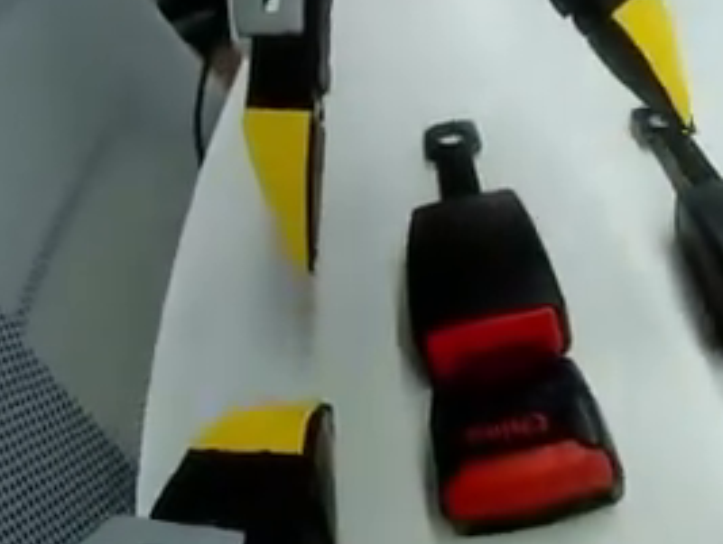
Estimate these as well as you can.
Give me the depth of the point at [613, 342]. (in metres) The point at [613, 342] sits about 0.186 metres away.
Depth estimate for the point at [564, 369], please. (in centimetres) 16.4 centimetres or so.
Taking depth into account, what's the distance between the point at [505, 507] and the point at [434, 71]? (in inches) Looks like 11.2 inches.
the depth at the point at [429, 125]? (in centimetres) Looks like 30.9 centimetres.
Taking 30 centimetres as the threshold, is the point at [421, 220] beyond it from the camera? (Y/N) N
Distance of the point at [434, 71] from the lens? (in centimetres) Approximately 35.3 centimetres.
